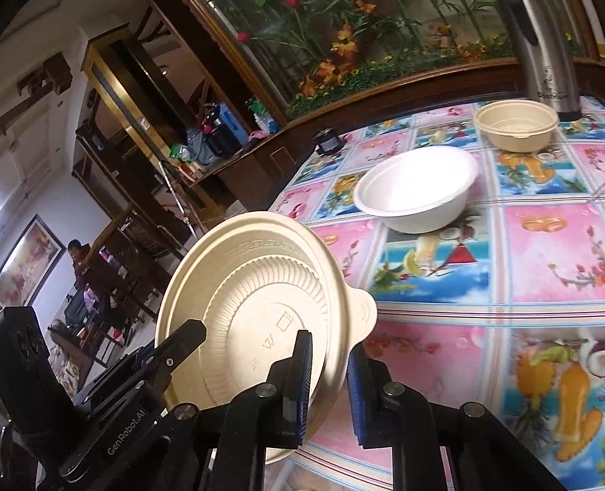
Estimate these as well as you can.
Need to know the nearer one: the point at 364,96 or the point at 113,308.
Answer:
The point at 364,96
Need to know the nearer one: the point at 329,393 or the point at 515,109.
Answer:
The point at 329,393
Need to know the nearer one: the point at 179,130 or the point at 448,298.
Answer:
The point at 448,298
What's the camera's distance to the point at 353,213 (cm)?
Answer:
39.5 cm
